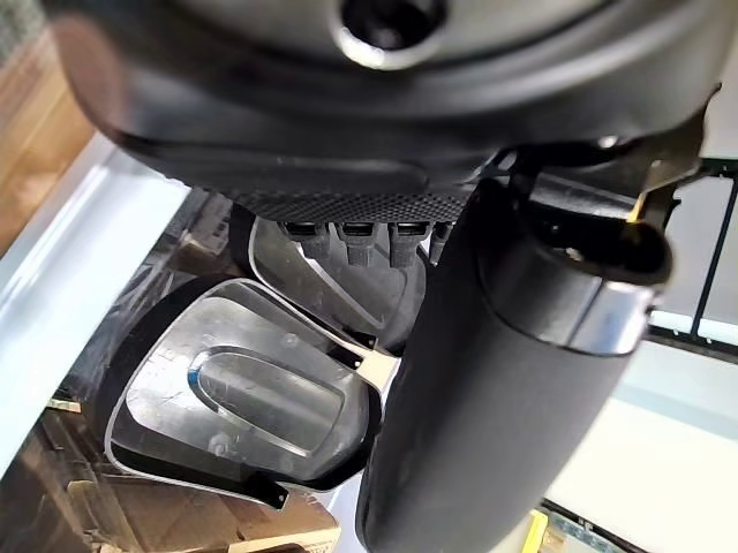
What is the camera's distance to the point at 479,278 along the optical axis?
6.5 centimetres

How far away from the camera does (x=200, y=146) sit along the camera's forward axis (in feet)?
0.181

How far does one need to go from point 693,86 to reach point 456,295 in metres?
0.045

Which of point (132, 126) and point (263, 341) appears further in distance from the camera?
point (263, 341)

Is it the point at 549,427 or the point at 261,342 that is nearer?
the point at 549,427

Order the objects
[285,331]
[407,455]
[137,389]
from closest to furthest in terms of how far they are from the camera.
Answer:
1. [407,455]
2. [137,389]
3. [285,331]

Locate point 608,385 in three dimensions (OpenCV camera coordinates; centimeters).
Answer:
(4.2, 1.8, 6.7)

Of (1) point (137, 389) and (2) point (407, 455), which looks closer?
(2) point (407, 455)

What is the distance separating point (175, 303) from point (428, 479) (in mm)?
227

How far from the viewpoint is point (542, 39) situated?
0.038 meters

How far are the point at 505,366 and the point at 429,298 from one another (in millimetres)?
23

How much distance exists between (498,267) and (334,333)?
0.943 feet

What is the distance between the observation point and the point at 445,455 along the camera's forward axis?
0.261 ft

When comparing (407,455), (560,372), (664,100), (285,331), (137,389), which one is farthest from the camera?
(285,331)

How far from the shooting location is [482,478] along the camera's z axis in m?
0.080

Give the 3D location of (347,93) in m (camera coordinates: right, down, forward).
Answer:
(-0.005, -0.026, 0.045)

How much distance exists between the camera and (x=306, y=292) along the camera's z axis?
1.002 ft

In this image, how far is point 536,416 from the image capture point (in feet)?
0.228

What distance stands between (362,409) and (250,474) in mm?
144

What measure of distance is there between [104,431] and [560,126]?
28.6 cm

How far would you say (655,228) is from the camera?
62 mm

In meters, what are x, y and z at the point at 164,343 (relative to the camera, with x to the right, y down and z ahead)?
(-0.157, 0.037, 0.246)

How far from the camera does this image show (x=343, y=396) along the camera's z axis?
38.9 cm
